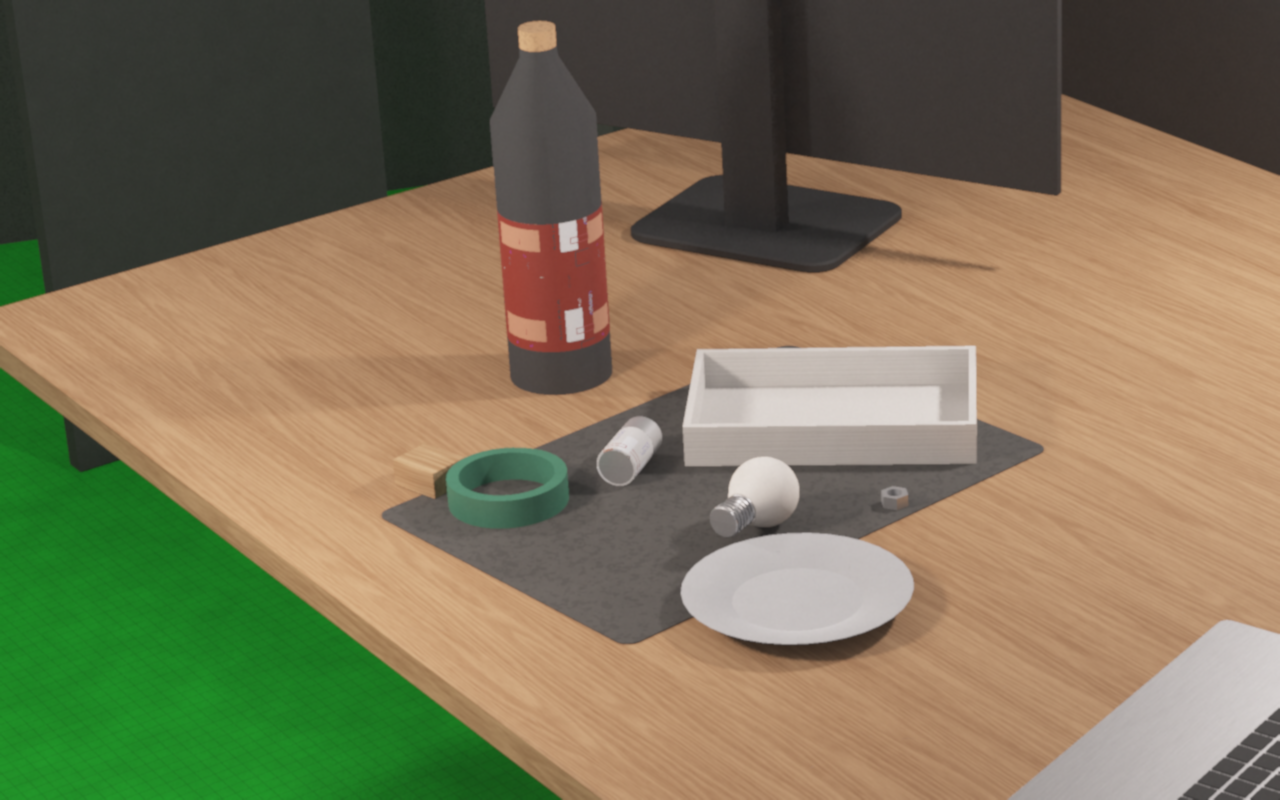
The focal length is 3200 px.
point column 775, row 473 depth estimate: 2.43 m
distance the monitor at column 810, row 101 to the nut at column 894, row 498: 0.58 m
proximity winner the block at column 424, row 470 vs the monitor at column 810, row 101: The block
